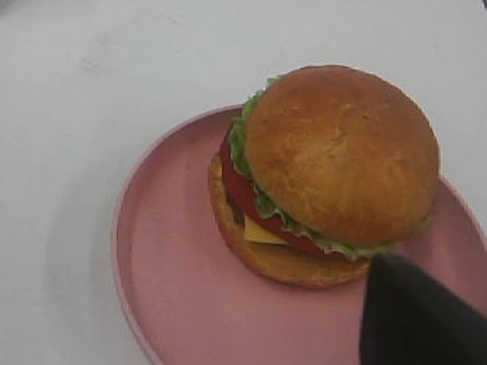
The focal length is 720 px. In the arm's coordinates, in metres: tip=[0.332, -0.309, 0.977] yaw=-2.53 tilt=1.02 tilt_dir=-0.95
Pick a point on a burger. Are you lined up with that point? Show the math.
Burger: pixel (337, 170)
Where the gripper would land if lowered straight down: below the image
Offset right in the image ≈ 0.079 m
Offset up in the image ≈ 0.129 m
Image right, in the arm's axes = (cos(yaw), sin(yaw)) = (cos(-2.53), sin(-2.53)) = (-0.819, -0.574)
Image up, in the arm's axes = (-sin(yaw), cos(yaw)) = (0.574, -0.819)
Move = offset right × image right + offset up × image up = 0.079 × (-0.819, -0.574) + 0.129 × (0.574, -0.819) = (0.009, -0.151) m
Goal = tip + move = (0.332, -0.309) + (0.009, -0.151) = (0.341, -0.460) m
Length of the move = √(0.009² + (-0.151)²) = 0.151 m
Lined up (within 0.02 m)? 0.151 ≥ 0.02, so no
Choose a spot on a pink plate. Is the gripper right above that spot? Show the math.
Pink plate: pixel (193, 297)
Where the gripper would land if lowered straight down: below the image
Offset right in the image ≈ 0.015 m
Offset up in the image ≈ 0.100 m
Image right, in the arm's axes = (cos(yaw), sin(yaw)) = (cos(-2.53), sin(-2.53)) = (-0.819, -0.574)
Image up, in the arm's axes = (-sin(yaw), cos(yaw)) = (0.574, -0.819)
Move = offset right × image right + offset up × image up = 0.015 × (-0.819, -0.574) + 0.100 × (0.574, -0.819) = (0.045, -0.091) m
Goal = tip + move = (0.332, -0.309) + (0.045, -0.091) = (0.377, -0.400) m
Length of the move = √(0.045² + (-0.091)²) = 0.102 m
Lined up (within 0.02 m)? 0.102 ≥ 0.02, so no
